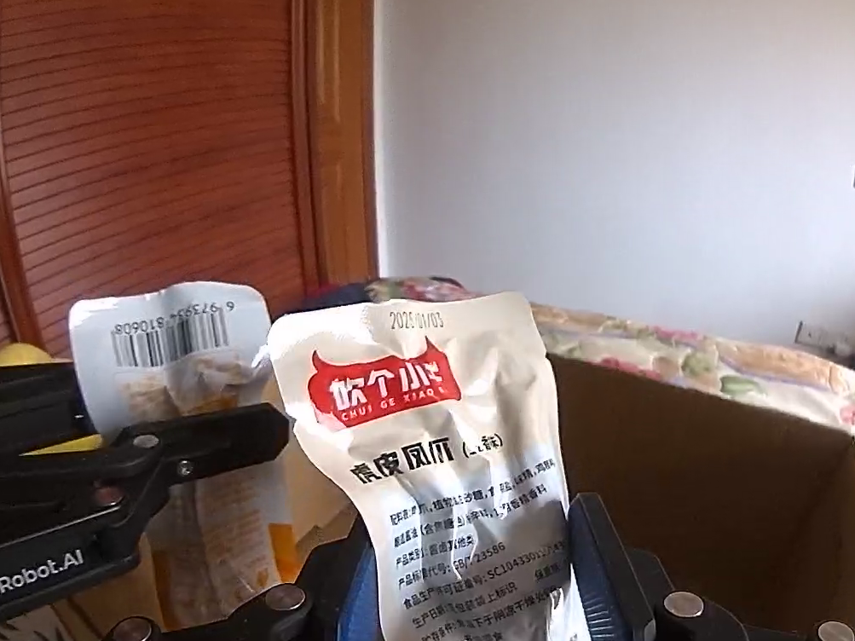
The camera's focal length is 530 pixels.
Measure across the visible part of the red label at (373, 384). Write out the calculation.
Actual size ≈ 3.2 cm
Edge pixels: (308, 391), (454, 376)
Apparent size = √((454 - 308)² + (391 - 376)²) = 147 px
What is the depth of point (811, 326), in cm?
161.6
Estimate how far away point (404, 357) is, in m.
0.112
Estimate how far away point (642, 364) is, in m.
1.022
